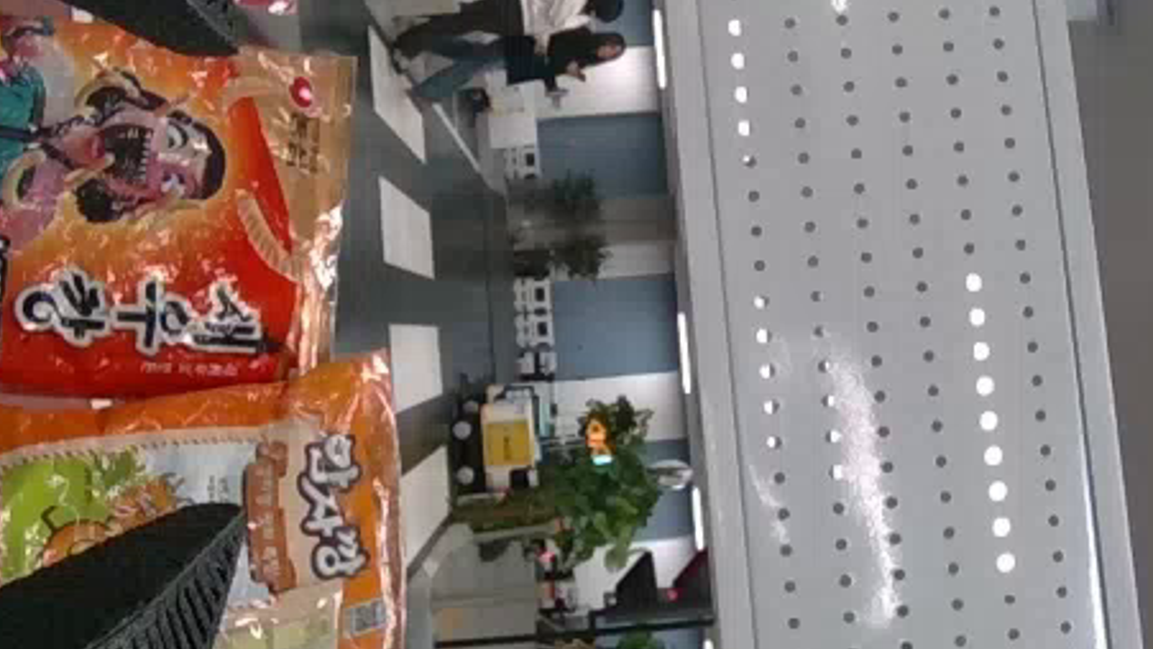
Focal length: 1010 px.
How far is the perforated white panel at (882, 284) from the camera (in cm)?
47.1
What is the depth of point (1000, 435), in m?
0.454
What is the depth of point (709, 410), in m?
0.448
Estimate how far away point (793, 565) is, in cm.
44.2
